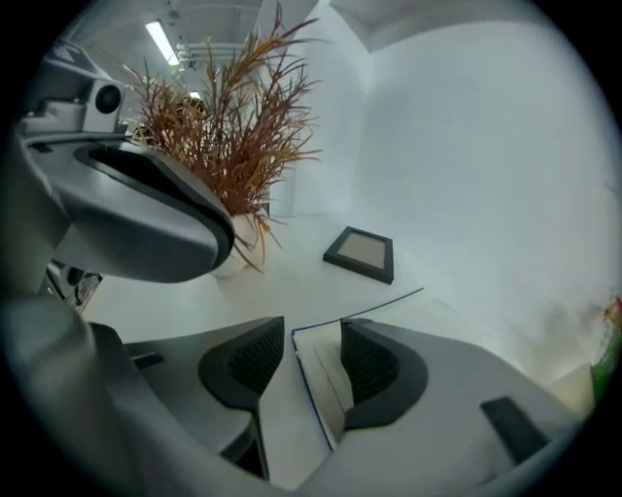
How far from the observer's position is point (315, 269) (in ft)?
0.717

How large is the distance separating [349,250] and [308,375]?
0.196 metres

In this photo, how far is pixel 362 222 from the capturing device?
398 mm

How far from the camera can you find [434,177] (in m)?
0.218

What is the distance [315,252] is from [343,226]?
0.142m

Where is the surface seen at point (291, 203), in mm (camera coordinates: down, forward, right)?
(-121, 386, -57)

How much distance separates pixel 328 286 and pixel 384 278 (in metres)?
0.085

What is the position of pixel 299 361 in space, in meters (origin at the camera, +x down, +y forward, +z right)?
(0.101, 0.111, -0.011)

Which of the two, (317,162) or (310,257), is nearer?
(310,257)

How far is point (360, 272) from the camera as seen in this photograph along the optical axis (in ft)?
0.702

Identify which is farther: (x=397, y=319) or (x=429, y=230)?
(x=429, y=230)

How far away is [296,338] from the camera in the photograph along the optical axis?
12.9 cm

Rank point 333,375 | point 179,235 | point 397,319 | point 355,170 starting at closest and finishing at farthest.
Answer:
1. point 179,235
2. point 333,375
3. point 397,319
4. point 355,170

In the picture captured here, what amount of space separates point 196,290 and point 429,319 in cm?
30.3

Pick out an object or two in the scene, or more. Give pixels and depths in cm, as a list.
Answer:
- white pot (235, 255): 17.7 cm

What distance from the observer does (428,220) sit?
24.9 centimetres

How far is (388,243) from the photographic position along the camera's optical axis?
0.293 metres

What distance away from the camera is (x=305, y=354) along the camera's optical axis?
11.6cm
